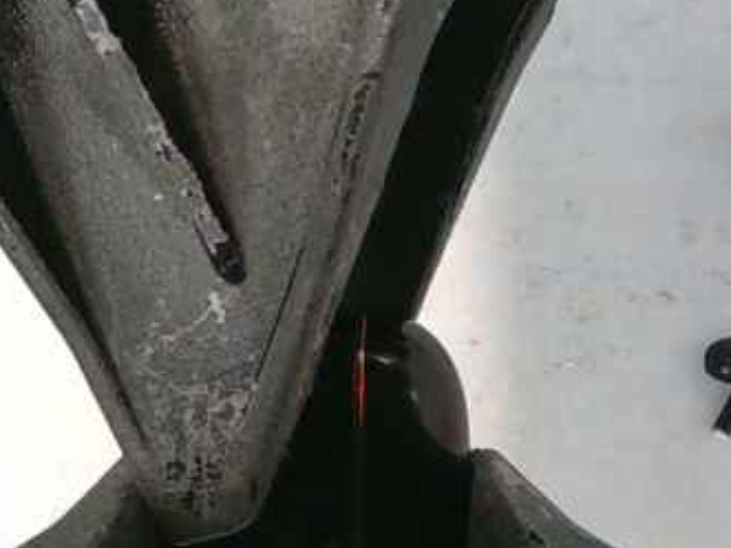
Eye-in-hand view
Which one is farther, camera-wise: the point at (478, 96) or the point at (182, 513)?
the point at (478, 96)

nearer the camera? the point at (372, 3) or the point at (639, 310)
the point at (372, 3)

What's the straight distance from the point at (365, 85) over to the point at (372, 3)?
0.8 cm

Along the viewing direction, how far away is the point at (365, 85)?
9.6 cm

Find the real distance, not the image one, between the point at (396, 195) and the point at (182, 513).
5.5 cm

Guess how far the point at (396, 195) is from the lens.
14.1 cm

